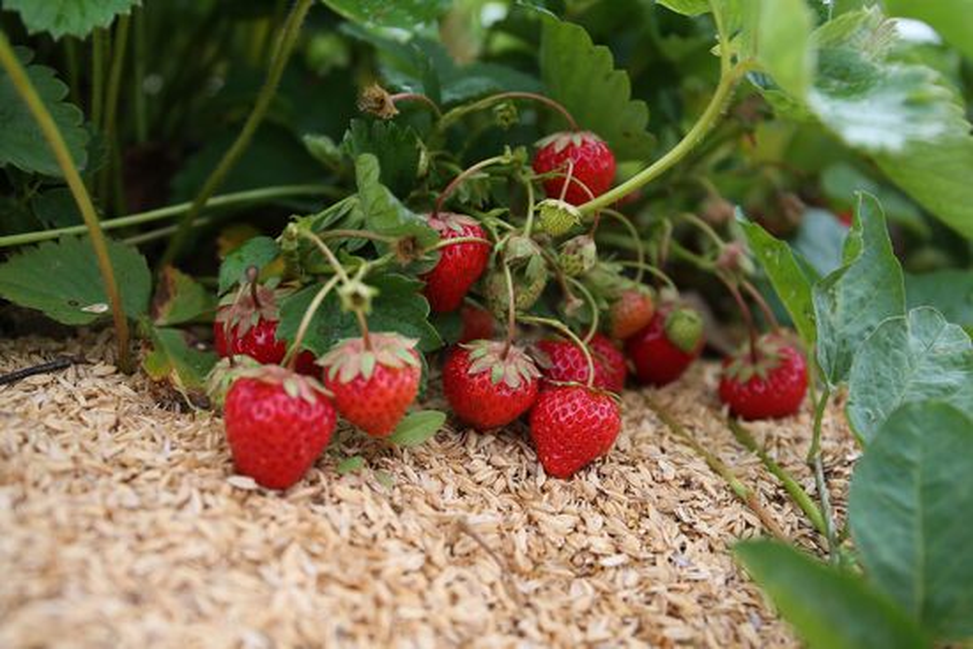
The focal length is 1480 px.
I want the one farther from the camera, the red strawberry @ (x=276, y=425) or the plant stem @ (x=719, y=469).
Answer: the plant stem
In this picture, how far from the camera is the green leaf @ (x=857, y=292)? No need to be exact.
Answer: about 471 mm
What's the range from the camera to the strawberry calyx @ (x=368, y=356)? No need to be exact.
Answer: about 413 mm
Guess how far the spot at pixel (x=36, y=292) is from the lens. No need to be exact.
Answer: about 469 mm
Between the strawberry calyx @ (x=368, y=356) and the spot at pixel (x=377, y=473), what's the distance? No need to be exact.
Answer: about 43 mm
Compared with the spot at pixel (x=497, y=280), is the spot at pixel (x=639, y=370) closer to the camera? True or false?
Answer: false
